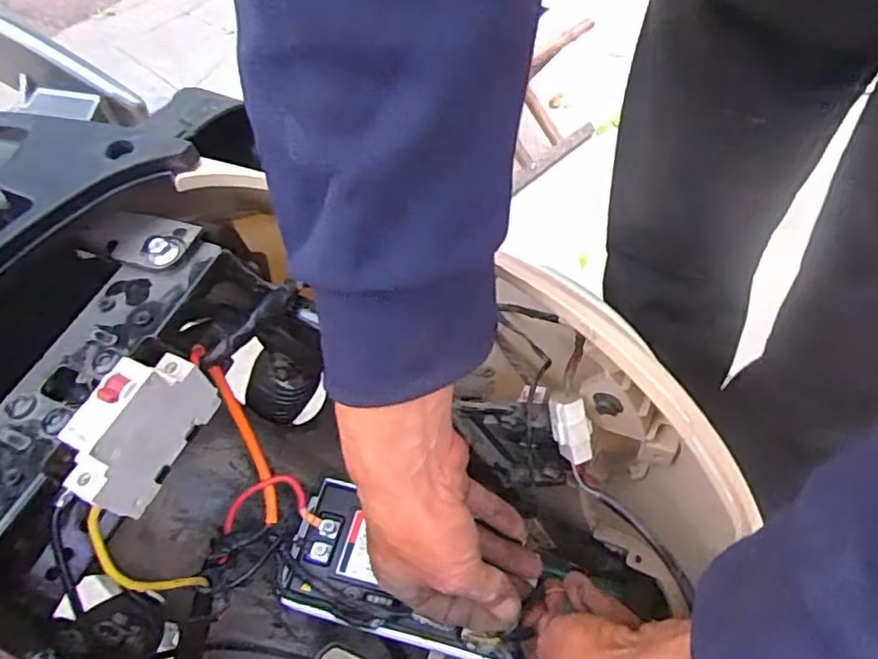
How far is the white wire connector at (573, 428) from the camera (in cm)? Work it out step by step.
Opposite edges: (562, 392), (575, 465)
Physical size ≈ 4.6 cm
Apparent size = sqrt((575 - 562)^2 + (465 - 392)^2) = 74 px
Focal length ≈ 610 px
Distance from the camera = focal length * physical size / apparent size = 610 * 4.6 / 74 = 37.9 cm
